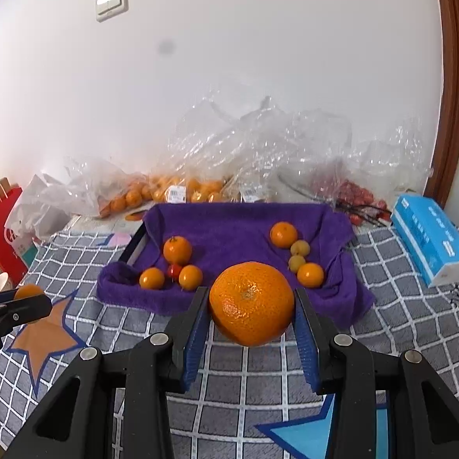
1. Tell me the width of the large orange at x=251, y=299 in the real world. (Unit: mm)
38
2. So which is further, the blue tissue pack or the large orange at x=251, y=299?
blue tissue pack
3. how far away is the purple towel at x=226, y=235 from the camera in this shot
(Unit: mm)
405
